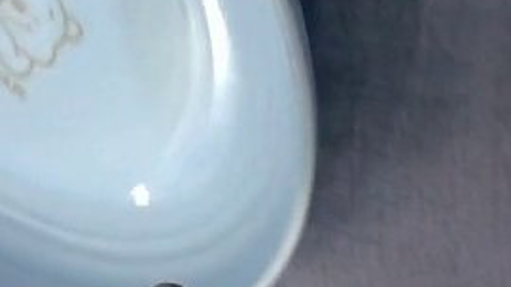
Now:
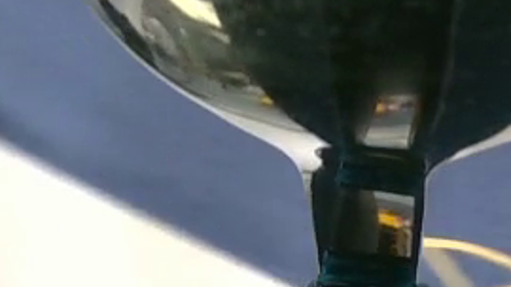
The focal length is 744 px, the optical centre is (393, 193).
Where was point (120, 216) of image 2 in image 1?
out of view
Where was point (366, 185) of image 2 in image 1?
moved
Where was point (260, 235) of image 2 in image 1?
out of view
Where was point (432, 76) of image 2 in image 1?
moved
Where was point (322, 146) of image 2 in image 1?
out of view
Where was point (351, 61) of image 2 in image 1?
moved
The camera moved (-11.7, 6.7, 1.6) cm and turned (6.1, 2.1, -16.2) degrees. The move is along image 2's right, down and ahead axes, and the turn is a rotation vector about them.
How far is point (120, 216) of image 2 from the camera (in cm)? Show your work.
Same point in image 1: out of view, so can't triangulate
Estimated depth: about 33.2 cm
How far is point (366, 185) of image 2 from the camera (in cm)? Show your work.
Same point in image 1: it moved, so can't triangulate
Estimated depth: about 10.2 cm
